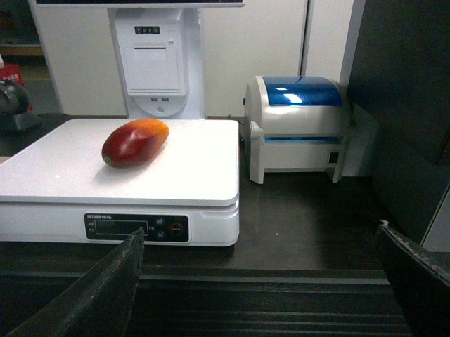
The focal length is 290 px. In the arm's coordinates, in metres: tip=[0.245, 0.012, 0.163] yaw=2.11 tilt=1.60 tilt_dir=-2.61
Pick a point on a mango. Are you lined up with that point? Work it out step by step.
Mango: at (135, 143)
Where the gripper would land if lowered vertically: below the image
Error right in the image ~ -0.138 m
Error up in the image ~ 0.272 m
Image right, in the arm's axes = (cos(yaw), sin(yaw)) = (cos(2.11), sin(2.11)) = (-0.513, 0.858)
Image up, in the arm's axes = (-sin(yaw), cos(yaw)) = (-0.858, -0.513)
Move = error right * image right + error up * image up = -0.138 * (-0.513, 0.858) + 0.272 * (-0.858, -0.513) = (-0.163, -0.258) m
Target = tip + move = (0.245, 0.012) + (-0.163, -0.258) = (0.082, -0.246) m
Length of the move = sqrt((-0.163)**2 + (-0.258)**2) = 0.305 m
Lined up (within 0.02 m)? 0.305 >= 0.02, so no
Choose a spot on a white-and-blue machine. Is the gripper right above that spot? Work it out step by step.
White-and-blue machine: at (298, 127)
Where the gripper would land if lowered vertically: below the image
Error right in the image ~ 0.103 m
Error up in the image ~ 0.384 m
Image right, in the arm's axes = (cos(yaw), sin(yaw)) = (cos(2.11), sin(2.11)) = (-0.513, 0.858)
Image up, in the arm's axes = (-sin(yaw), cos(yaw)) = (-0.858, -0.513)
Move = error right * image right + error up * image up = 0.103 * (-0.513, 0.858) + 0.384 * (-0.858, -0.513) = (-0.382, -0.109) m
Target = tip + move = (0.245, 0.012) + (-0.382, -0.109) = (-0.137, -0.097) m
Length of the move = sqrt((-0.382)**2 + (-0.109)**2) = 0.397 m
Lined up (within 0.02 m)? 0.397 >= 0.02, so no
